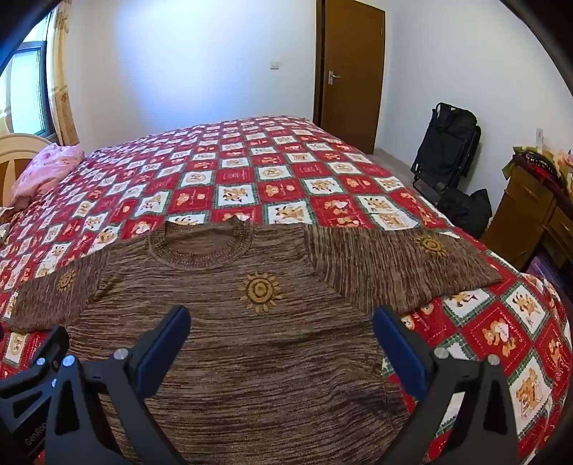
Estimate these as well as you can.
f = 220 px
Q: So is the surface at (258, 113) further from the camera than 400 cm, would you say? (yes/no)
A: No
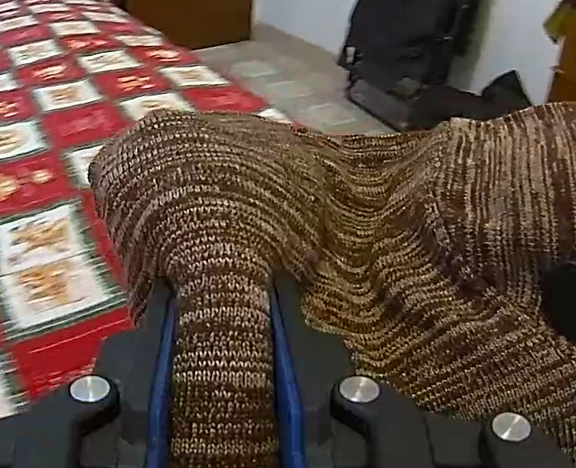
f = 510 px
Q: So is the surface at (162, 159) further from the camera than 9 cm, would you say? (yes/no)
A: Yes
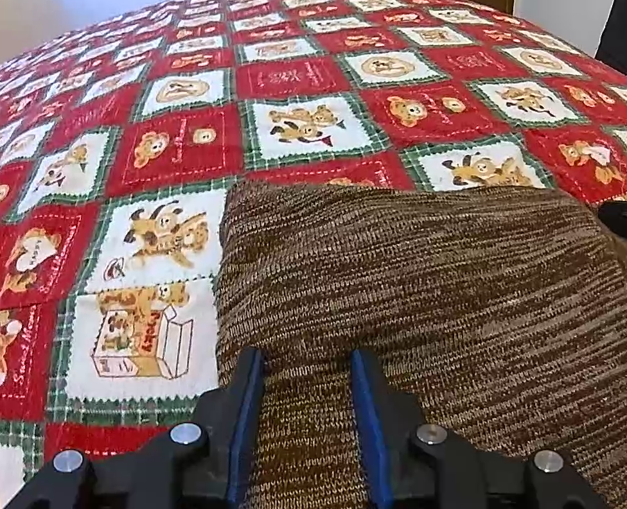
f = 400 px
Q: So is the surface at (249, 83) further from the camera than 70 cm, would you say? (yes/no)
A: No
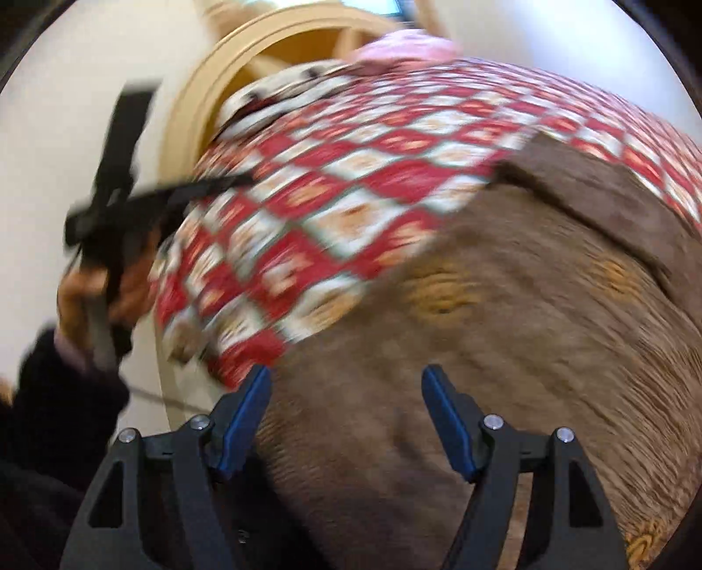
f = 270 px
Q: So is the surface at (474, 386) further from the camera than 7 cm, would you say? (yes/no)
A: Yes
